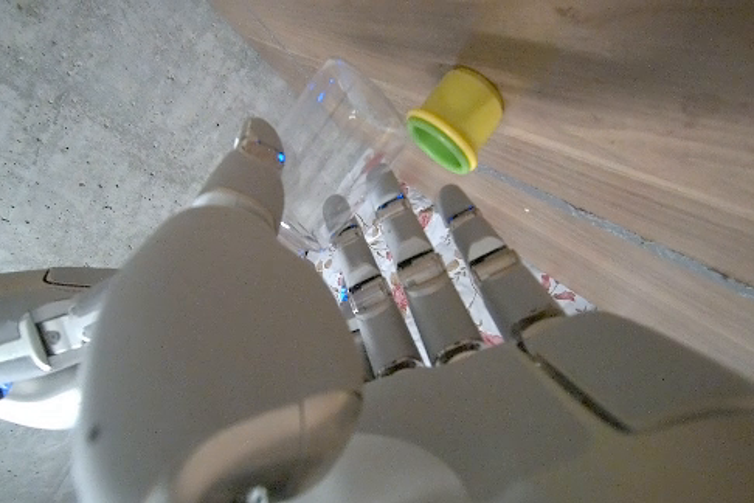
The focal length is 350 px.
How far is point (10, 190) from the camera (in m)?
0.613
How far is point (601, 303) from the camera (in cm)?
41.9
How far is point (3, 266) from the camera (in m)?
0.668
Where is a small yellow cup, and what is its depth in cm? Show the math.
Location: (453, 123)
Edge pixels: (433, 92), (483, 142)
Size in pixels = √((483 − 433)² + (142 − 92)²) = 71 px
Real size ≈ 4.1 cm
Depth = focal length × real size ÷ size in pixels = 350 × 4.1 ÷ 71 = 20.2 cm
